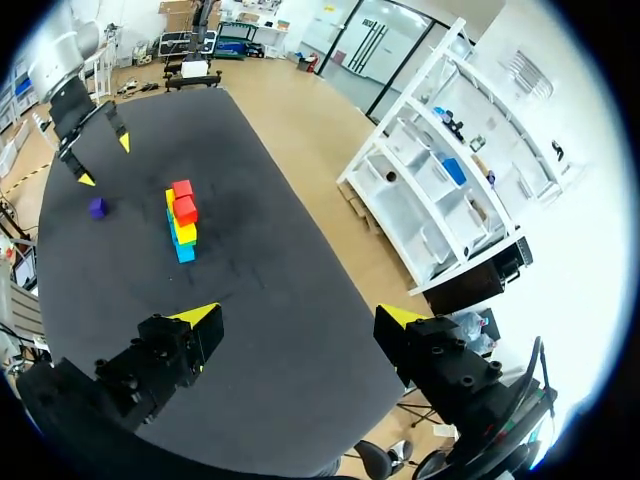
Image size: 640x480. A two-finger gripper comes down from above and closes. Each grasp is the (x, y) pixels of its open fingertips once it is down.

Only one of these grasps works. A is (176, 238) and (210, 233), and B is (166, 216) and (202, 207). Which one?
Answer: B

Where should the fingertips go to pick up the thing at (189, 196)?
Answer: [[167, 214], [200, 207]]

